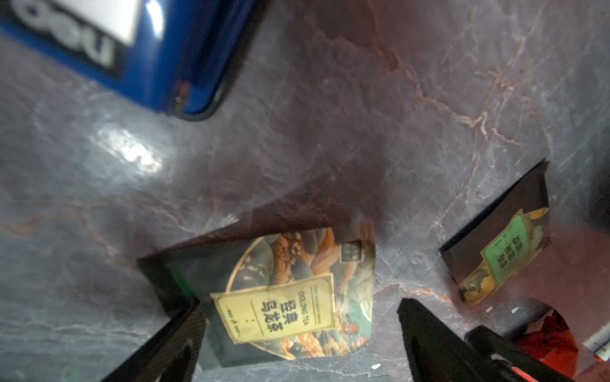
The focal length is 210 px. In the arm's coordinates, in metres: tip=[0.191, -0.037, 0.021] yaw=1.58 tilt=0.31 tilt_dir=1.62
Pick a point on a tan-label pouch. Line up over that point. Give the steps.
Tan-label pouch: at (274, 294)
Where the gripper would land: (300, 301)
Offset right in the picture ≈ -0.011 m
Offset up in the picture ≈ 0.008 m
Picture right, in the arm's axes = (cos(yaw), sin(yaw)) = (cos(1.58), sin(1.58)) = (-0.009, 1.000)
Picture up, in the arm's axes = (-sin(yaw), cos(yaw)) = (-1.000, -0.009)
Move = offset right × picture right + offset up × picture up = -0.011 × (-0.009, 1.000) + 0.008 × (-1.000, -0.009) = (-0.008, -0.011) m
Goal = tip + move = (0.191, -0.037) + (-0.008, -0.011) = (0.183, -0.048) m
Length of the move = √((-0.008)² + (-0.011)²) = 0.014 m
Lined up already (within 0.02 m)? 0.014 < 0.02, so yes
